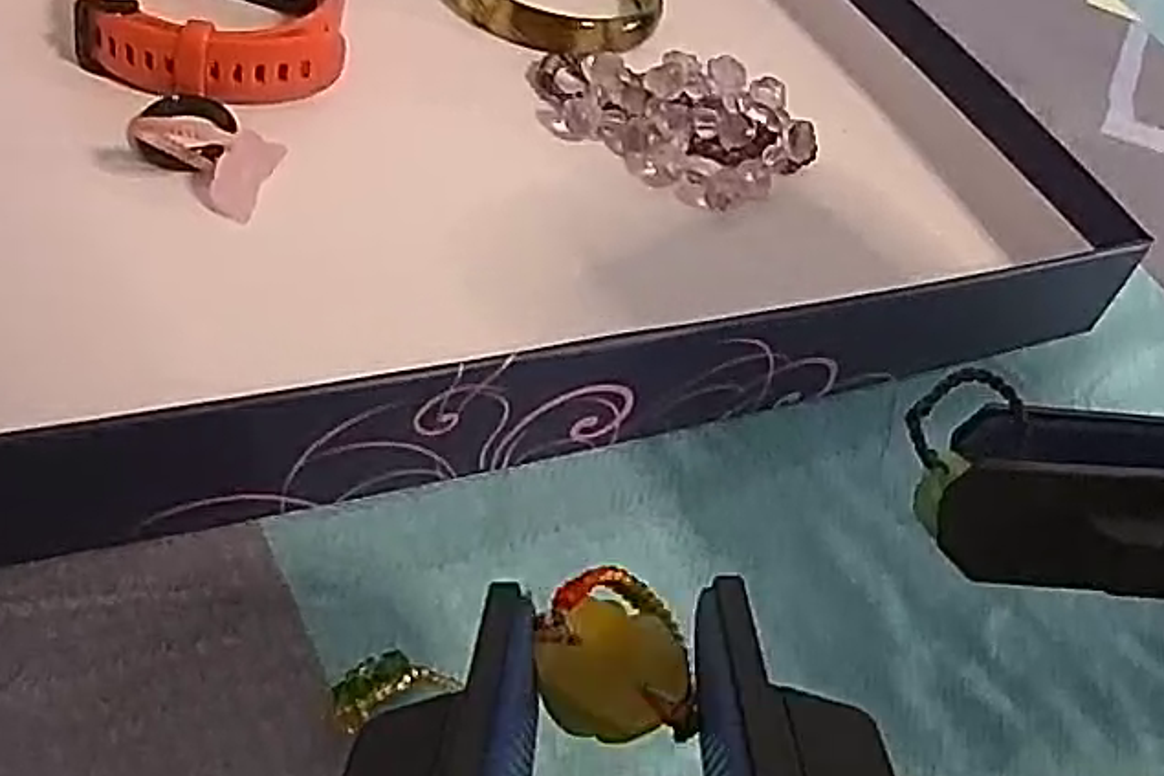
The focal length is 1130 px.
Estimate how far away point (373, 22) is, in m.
0.278
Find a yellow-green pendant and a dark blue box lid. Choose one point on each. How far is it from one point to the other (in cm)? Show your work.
Yellow-green pendant: at (605, 683), depth ≈ 11.9 cm
Dark blue box lid: at (395, 437), depth ≈ 17.0 cm
Offset across the image ≈ 3.9 cm
Depth offset = 17.0 - 11.9 = 5.1 cm
Straight-line distance = √(offset across the image² + depth offset²) = √(3.9² + 5.1²) = 6.4 cm
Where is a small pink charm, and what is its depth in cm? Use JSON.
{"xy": [244, 175], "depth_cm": 21.7}
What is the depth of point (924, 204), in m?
0.290
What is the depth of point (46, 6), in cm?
24.8
